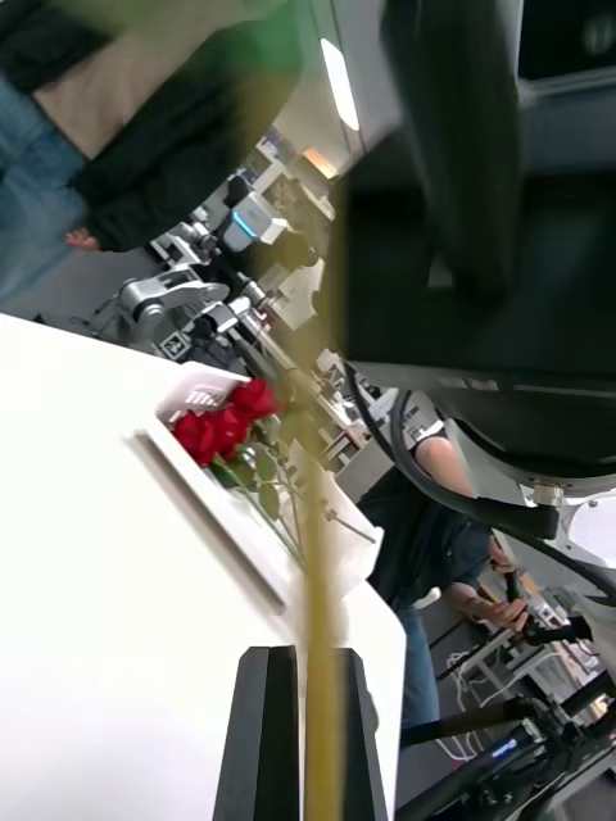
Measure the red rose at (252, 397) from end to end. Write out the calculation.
Real size: about 6.3 cm
Endpoints: (243, 385), (266, 415)
Size in the image = sqrt((266 - 243)^2 + (415 - 385)^2) = 38 px
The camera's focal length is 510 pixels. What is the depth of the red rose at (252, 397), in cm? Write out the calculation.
Distance = focal length * real size / size in the image = 510 * 6.3 / 38 = 84.6 cm
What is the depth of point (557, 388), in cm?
10.4
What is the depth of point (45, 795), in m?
0.272
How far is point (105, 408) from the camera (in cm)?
66.3
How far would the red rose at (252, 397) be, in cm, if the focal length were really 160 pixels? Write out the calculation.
Distance = focal length * real size / size in the image = 160 * 6.3 / 38 = 26.5 cm
